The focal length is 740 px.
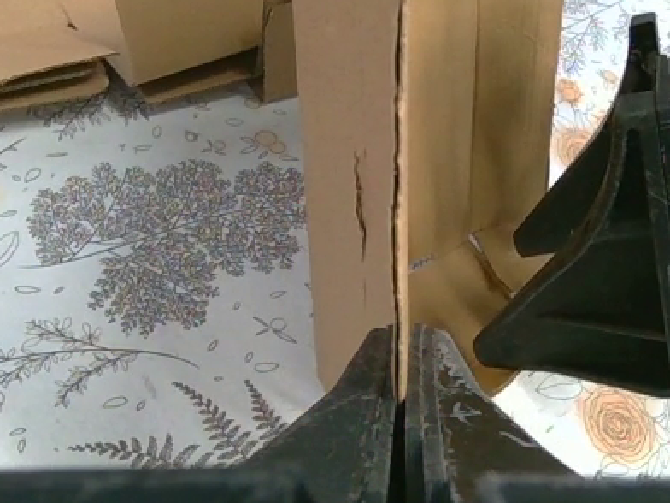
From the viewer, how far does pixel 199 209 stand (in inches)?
13.67

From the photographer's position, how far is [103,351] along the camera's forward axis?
0.985 ft

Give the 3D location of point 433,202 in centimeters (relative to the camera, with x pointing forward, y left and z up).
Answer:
(33.9, -4.6, 2.3)

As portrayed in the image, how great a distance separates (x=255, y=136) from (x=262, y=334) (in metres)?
0.111

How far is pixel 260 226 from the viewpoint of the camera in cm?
35.0

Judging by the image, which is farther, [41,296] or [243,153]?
[243,153]

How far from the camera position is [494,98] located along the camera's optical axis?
314 mm

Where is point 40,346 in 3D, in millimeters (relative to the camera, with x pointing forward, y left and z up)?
(295, 111, -36)

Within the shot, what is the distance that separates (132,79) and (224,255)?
0.090 metres

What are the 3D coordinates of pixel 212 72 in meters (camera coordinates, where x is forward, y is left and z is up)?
(0.373, 0.059, 0.088)

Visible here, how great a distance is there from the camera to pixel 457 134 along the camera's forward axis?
319mm

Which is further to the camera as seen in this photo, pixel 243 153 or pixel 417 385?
pixel 243 153

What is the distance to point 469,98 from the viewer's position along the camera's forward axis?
30.9cm

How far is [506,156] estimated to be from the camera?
13.36 inches

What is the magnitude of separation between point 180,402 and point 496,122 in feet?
0.585

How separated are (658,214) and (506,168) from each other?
0.141 m

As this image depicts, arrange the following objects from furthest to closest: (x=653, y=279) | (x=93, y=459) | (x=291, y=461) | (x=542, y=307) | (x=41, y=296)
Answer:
(x=41, y=296)
(x=93, y=459)
(x=542, y=307)
(x=653, y=279)
(x=291, y=461)

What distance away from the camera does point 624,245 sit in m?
0.226

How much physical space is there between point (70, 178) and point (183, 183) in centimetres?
4.8

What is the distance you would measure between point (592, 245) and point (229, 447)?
0.516ft

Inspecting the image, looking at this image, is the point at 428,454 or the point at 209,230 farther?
the point at 209,230

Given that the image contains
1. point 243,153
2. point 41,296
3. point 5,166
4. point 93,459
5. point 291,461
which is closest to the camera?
point 291,461

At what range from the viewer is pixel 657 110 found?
198 millimetres
